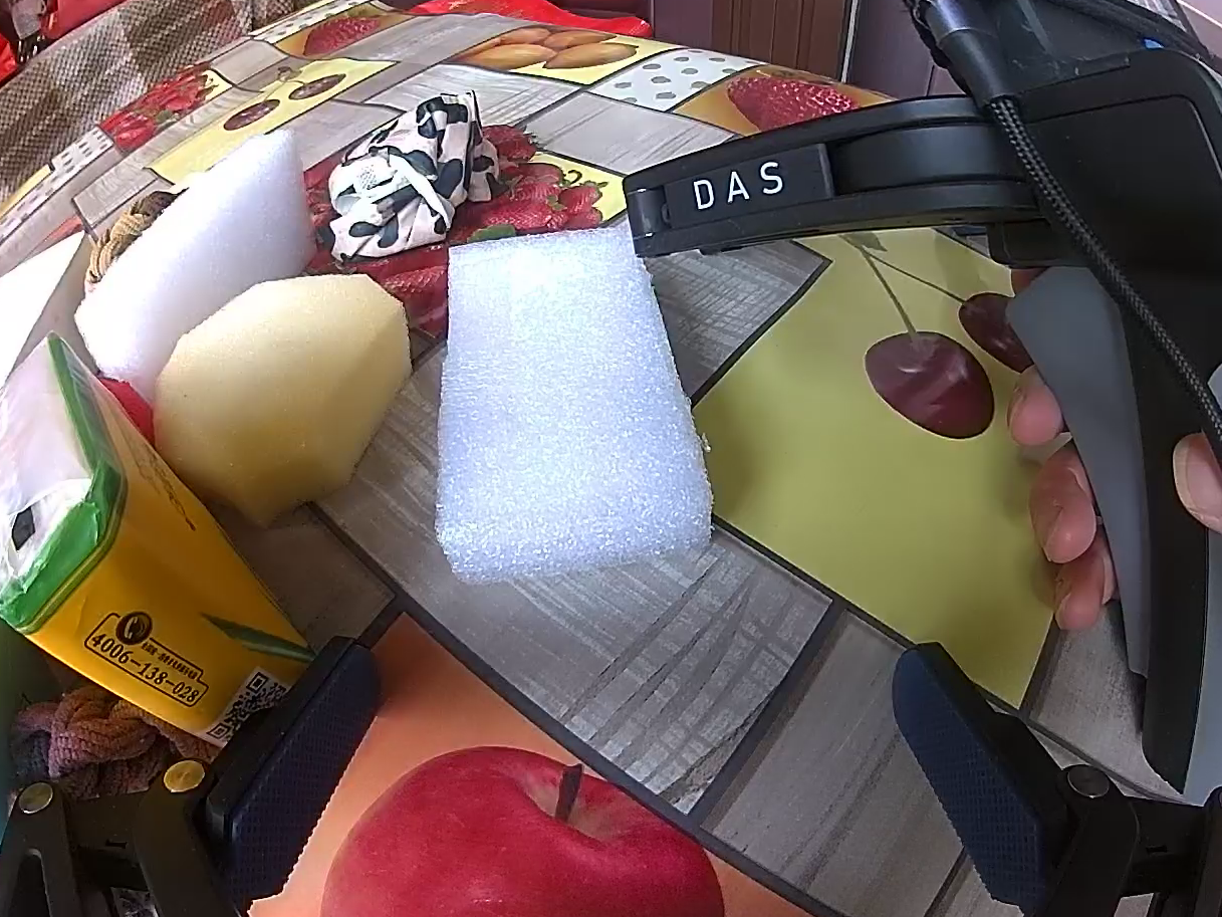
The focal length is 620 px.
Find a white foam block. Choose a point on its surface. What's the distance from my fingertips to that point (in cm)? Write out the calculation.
Where the fingertips would meet: pixel (633, 644), depth ~ 13.1 cm
White foam block: pixel (568, 443), depth ~ 11.9 cm
Ahead = object depth - fingertip depth = 11.9 - 13.1 = -1.2 cm
Right of the fingertips ~ -1.2 cm
Down from the fingertips ~ -4.2 cm
Total distance = sqrt(ahead**2 + right**2 + down**2) = sqrt((-1.2)**2 + (-1.2)**2 + (-4.2)**2) = 4.5 cm
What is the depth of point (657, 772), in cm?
10.3
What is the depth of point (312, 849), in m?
0.09
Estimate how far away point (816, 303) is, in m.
0.17
